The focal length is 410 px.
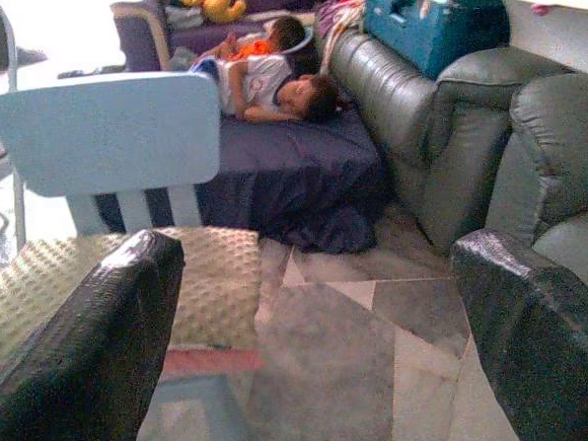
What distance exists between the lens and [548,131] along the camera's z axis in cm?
67.0

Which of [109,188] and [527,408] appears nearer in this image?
[527,408]

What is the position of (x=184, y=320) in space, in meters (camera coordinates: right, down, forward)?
(-0.148, 0.135, 0.553)

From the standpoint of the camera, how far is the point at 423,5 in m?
1.050

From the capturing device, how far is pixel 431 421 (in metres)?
0.852

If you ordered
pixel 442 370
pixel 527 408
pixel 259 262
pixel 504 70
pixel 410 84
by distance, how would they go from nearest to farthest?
1. pixel 527 408
2. pixel 259 262
3. pixel 504 70
4. pixel 442 370
5. pixel 410 84

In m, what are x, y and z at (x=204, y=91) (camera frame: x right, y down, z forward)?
(-0.144, -0.207, 0.661)

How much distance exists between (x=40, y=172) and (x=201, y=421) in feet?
1.886

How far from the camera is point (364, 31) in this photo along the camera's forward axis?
58.31 inches

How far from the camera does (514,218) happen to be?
2.632 feet

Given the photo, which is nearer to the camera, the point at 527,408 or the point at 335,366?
the point at 527,408

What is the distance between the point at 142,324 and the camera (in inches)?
2.97

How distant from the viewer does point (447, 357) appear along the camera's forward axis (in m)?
0.958

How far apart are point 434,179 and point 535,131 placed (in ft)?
1.259

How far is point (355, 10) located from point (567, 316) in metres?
1.686

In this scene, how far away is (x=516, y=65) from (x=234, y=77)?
89.1 centimetres

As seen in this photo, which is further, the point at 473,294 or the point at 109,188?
the point at 109,188

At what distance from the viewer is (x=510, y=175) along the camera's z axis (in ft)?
2.623

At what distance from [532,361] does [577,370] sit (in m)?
0.010

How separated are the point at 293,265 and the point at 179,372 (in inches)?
25.28

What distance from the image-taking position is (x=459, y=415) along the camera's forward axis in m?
0.861

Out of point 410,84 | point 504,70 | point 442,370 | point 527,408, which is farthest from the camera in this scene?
point 410,84

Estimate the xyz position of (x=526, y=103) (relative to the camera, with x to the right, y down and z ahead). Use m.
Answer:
(0.405, -0.203, 0.724)
